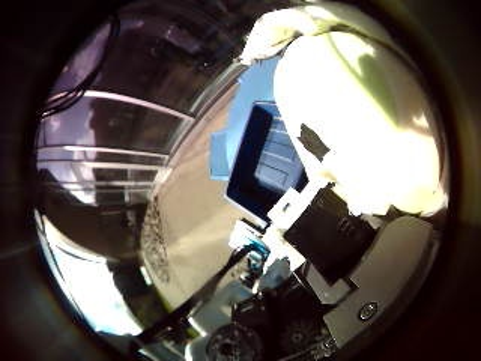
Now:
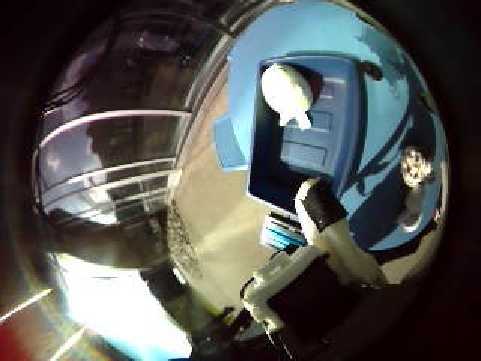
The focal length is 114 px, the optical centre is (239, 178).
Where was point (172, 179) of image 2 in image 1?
[159, 176]
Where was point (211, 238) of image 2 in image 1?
[185, 242]
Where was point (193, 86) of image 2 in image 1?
[202, 94]
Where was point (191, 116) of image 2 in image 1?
[193, 122]
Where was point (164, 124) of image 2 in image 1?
[166, 121]
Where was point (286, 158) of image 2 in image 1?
[258, 175]
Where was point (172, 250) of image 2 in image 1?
[143, 247]
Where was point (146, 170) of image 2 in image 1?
[137, 160]
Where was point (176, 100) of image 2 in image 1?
[183, 102]
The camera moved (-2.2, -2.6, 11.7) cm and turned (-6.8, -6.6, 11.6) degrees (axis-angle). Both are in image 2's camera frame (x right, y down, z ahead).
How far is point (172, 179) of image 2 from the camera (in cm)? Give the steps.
In image 1: (159, 176)
Lens distortion: too large to triangulate
Depth ~ 280.0 cm
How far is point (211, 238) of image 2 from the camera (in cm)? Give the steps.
In image 1: (185, 242)
Lens distortion: too large to triangulate
Depth ~ 257.4 cm
